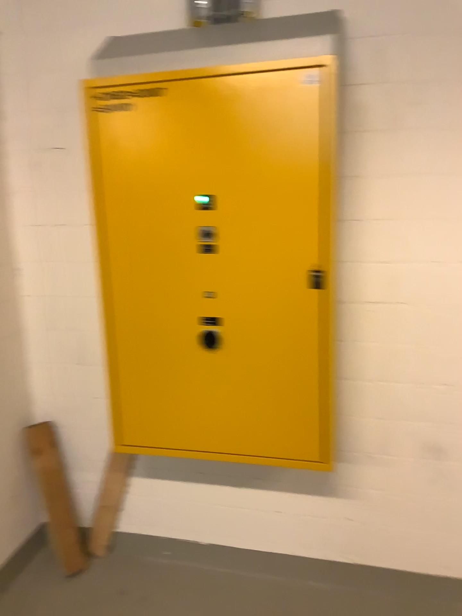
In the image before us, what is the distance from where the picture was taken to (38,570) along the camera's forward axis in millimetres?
2250

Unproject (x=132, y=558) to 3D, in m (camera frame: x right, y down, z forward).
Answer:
(-0.43, 1.14, 2.28)

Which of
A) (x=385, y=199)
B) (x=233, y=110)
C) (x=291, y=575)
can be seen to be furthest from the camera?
(x=291, y=575)

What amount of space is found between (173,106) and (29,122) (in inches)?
30.1

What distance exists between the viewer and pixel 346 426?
2.00 m

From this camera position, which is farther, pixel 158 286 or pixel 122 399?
pixel 122 399

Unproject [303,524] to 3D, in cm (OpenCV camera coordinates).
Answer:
(30, 93, 213)

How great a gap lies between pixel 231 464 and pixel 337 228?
1024 mm

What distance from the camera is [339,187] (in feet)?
6.03

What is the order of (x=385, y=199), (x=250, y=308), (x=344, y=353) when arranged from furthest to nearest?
(x=344, y=353), (x=385, y=199), (x=250, y=308)

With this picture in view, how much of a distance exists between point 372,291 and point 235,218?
0.61m

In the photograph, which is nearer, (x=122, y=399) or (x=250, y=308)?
(x=250, y=308)

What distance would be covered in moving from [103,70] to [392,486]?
6.05 ft

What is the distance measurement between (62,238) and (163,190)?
2.11ft

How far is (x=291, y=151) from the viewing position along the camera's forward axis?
155 centimetres

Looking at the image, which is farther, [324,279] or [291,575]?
[291,575]

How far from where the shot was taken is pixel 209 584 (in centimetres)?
214

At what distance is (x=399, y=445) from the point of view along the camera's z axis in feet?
6.49

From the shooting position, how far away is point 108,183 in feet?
5.54

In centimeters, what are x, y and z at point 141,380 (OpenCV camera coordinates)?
(-31, 28, 180)

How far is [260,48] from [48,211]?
105cm

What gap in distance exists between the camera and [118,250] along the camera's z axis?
1.72 meters

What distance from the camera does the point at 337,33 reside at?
1.73m
